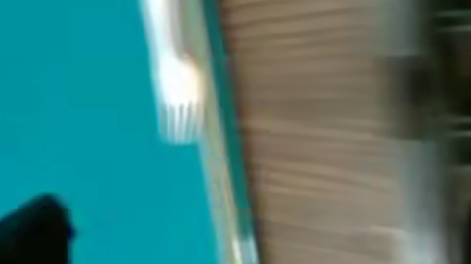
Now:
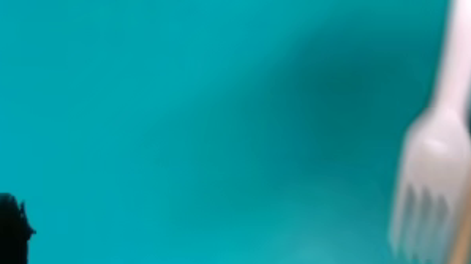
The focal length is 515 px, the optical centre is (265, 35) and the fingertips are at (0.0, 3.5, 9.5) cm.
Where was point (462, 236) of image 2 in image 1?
[209, 116]
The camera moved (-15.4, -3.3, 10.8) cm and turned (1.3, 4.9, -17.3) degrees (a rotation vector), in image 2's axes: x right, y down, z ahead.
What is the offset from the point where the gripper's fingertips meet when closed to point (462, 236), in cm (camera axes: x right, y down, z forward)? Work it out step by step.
Match in image 1: (209, 116)
Lens distortion: small
Without the rotation = (209, 116) rotated by (-1.3, -4.9, 17.3) degrees = (140, 102)
Parallax in x = 140 - 462 = -322 px
Pixels from centre = 140 - 265 = -125 px
Depth = (focal length * move right - pixels from centre * move ahead) / parallax = (515 * (-15.4) - (-125) * 10.8) / (-322) = (-7931 - (-1350)) / (-322) = -6581 / (-322) = 20.4 cm
Right of the camera = (x - centre x) * depth / focal length = (462 - 265) * 20.4 / 515 = 7.8 cm
Down from the camera = (y - centre y) * depth / focal length = (236 - 35) * 20.4 / 515 = 8.0 cm
From the fingertips = (right, down, depth) - fingertips = (7.8, 8.0, 20.4) - (0.0, 3.5, 9.5) = (7.8, 4.5, 10.9) cm
If I closed now, would that point be between the fingertips? no
